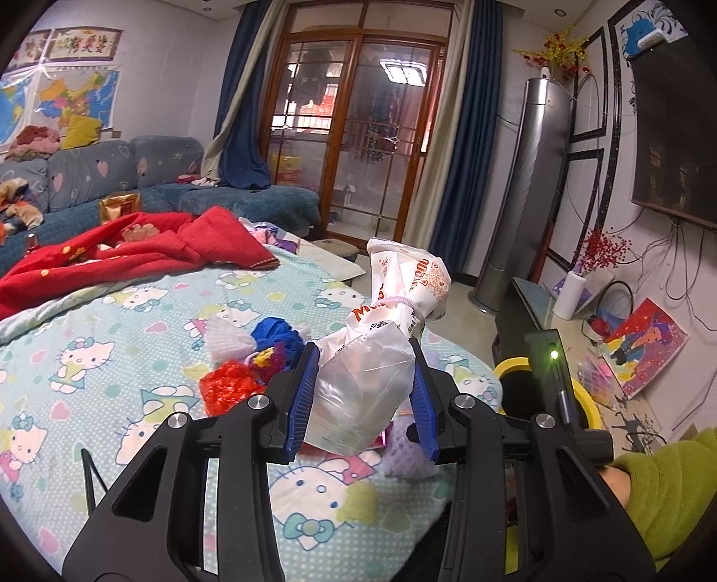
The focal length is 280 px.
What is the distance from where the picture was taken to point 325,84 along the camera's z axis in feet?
7.130

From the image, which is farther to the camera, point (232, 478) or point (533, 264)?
point (533, 264)

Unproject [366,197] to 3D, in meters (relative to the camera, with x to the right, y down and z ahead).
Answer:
(0.076, -0.826, 2.512)

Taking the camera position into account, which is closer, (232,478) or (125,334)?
(232,478)

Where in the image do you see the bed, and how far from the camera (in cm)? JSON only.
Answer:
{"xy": [134, 340], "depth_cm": 28.4}

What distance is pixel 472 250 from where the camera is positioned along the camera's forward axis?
215.5cm

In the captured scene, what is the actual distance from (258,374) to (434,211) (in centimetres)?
198.3

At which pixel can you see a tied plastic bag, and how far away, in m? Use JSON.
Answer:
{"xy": [371, 371], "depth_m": 0.104}

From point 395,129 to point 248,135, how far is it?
1397mm

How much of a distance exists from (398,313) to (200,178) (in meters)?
2.679

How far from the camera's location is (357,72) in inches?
80.95

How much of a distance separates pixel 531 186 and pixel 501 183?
0.437 metres

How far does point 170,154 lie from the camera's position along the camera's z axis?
83.03 inches

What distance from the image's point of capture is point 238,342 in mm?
288

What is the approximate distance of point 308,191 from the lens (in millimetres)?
2297

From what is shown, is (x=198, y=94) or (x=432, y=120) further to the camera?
(x=198, y=94)

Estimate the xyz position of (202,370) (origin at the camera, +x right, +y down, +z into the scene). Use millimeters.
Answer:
(-185, 102, 280)

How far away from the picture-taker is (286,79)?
2.225 metres

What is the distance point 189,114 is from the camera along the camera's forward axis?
2382 millimetres
